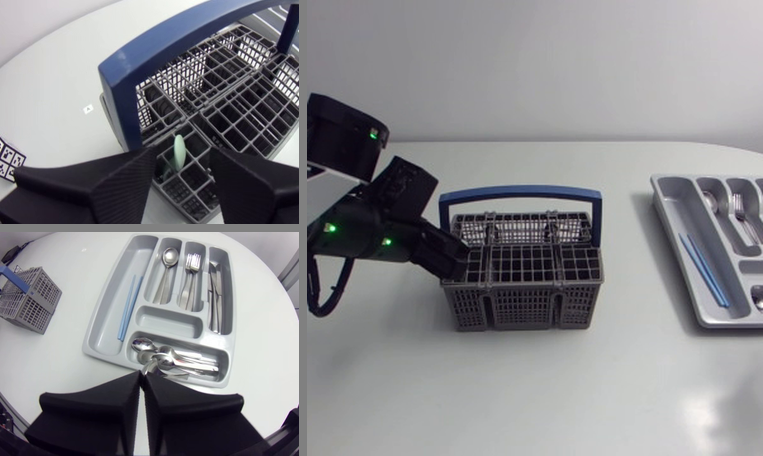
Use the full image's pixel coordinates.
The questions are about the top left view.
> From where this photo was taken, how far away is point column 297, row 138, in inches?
9.3 inches.
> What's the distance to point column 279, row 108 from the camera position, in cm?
15.0 centimeters.
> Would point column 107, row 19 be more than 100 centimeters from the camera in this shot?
No.
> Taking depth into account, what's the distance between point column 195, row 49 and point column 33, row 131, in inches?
12.8 inches.
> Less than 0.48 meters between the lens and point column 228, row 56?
Yes.
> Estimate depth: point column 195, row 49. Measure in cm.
20.1 centimeters.
